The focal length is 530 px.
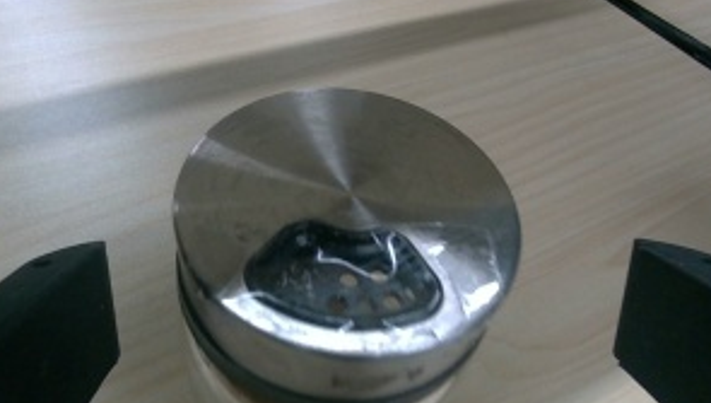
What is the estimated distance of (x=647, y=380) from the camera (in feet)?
0.288

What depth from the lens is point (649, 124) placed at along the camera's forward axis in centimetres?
31.1

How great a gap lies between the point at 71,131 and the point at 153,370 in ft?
0.422

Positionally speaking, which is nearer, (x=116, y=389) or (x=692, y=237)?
(x=116, y=389)

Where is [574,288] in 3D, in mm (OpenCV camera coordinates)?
(93, 37, 226)

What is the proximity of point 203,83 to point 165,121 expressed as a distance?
0.119 ft

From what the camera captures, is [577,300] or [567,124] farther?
[567,124]

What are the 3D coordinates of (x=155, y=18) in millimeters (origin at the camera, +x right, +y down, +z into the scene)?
(-121, -110, 311)

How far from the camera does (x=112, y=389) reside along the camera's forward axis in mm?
168

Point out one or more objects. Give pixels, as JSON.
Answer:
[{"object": "jar", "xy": [343, 290]}]

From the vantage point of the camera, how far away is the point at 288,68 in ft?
0.972

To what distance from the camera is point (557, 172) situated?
0.890 feet

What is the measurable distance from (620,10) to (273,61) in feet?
0.897

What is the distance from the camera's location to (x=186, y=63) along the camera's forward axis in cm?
28.5

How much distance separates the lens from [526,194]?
25.8 cm

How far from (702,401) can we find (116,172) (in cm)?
22.0

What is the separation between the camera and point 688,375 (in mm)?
80
